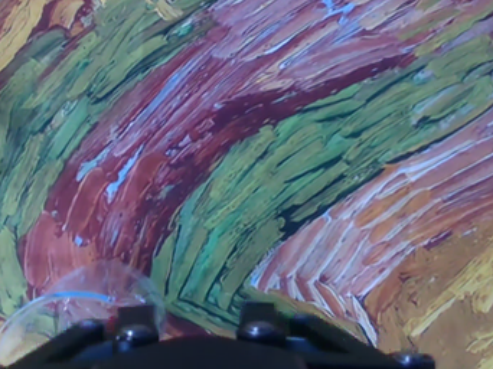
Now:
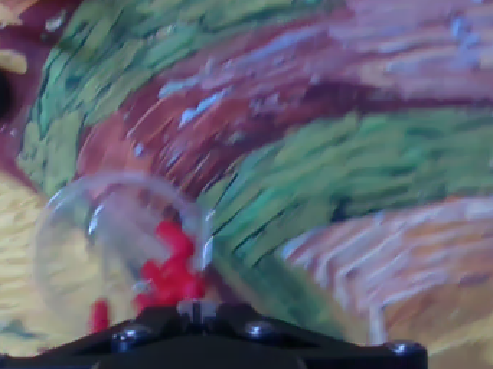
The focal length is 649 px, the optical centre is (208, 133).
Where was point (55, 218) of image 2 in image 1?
[24, 336]
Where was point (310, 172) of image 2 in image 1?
[247, 195]
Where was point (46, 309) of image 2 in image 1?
out of view
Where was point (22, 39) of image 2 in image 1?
out of view
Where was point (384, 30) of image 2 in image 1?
[263, 34]
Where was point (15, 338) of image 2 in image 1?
out of view
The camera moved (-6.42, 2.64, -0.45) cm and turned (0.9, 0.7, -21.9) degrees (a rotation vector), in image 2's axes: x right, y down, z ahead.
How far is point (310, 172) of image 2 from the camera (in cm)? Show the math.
Same point in image 1: (247, 195)
Lens distortion: small
Without the rotation = (247, 195) rotated by (-0.9, -0.7, 21.9) degrees = (211, 214)
Shift in x = 211 - 310 = -99 px
Pixels from centre = 211 - 208 = 3 px
Depth = (focal length · move right - pixels from centre · move ahead) / shift = (649 · (-6.42) - 3 · (-0.45)) / (-99) = (-4166.58 - (-1.35)) / (-99) = -4165.23 / (-99) = 42.1 cm
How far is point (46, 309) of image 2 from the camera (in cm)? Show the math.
Same point in image 1: out of view, so can't triangulate
Estimated depth ≈ 42.1 cm
